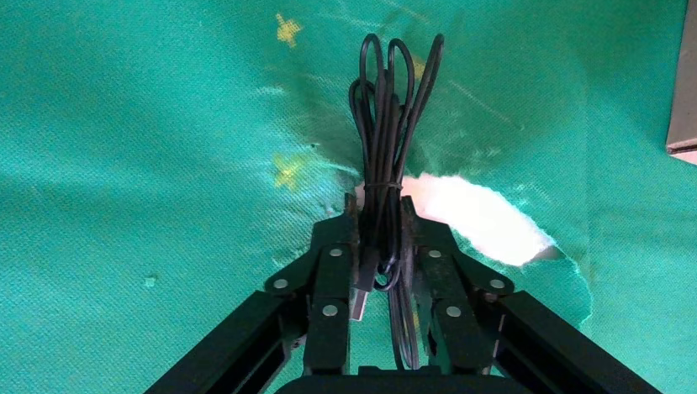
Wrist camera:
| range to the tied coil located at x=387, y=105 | 0.16 metres. |
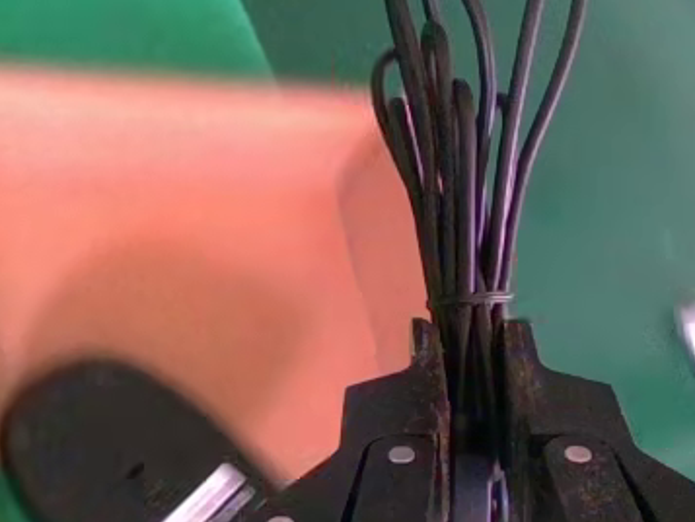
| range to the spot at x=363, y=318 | 0.33 metres. |
